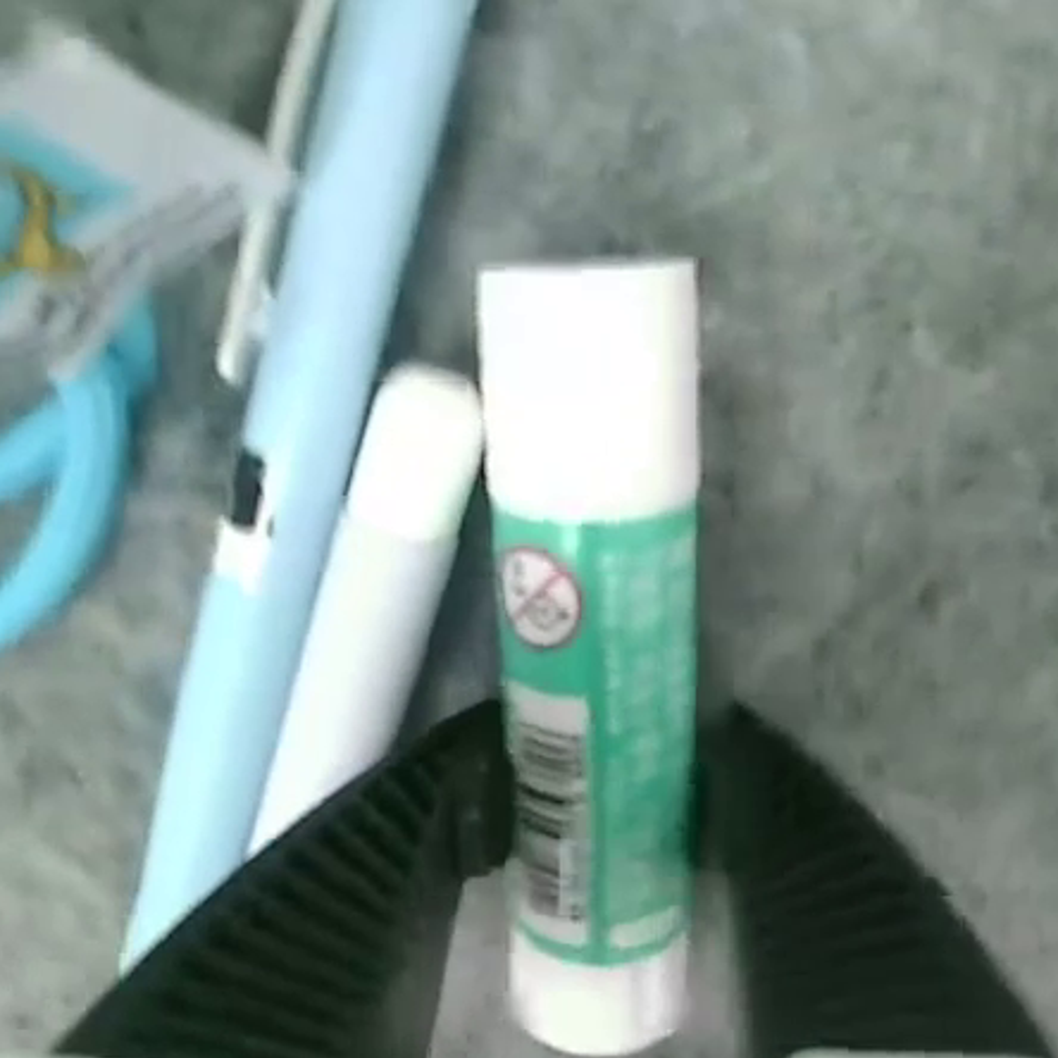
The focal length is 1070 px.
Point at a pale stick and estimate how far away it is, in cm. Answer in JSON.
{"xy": [380, 599], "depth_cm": 10.7}
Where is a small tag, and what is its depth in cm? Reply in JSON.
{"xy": [36, 194], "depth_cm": 7.5}
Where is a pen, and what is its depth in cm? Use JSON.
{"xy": [308, 358], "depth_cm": 10.1}
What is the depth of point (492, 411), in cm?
10.1
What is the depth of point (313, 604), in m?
0.110
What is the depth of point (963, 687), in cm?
11.8
